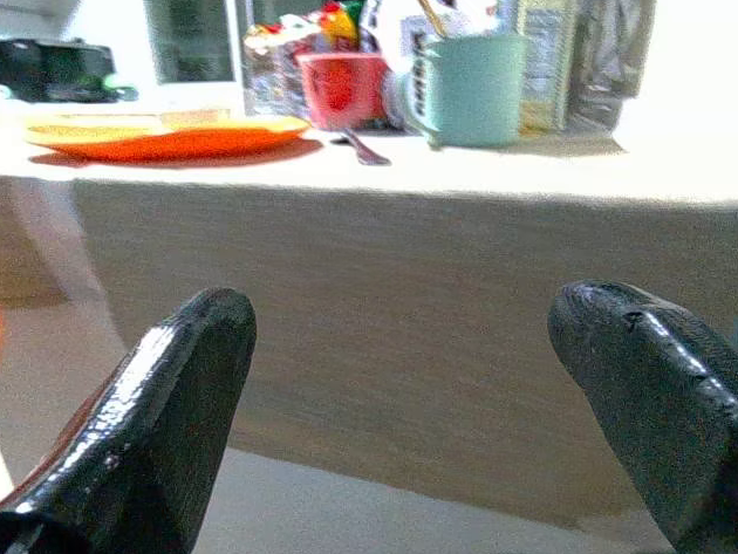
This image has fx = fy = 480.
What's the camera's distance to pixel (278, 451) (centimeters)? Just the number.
30.6
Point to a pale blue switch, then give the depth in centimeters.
no pale blue switch visible
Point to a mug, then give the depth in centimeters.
(467, 90), 34.7 centimetres
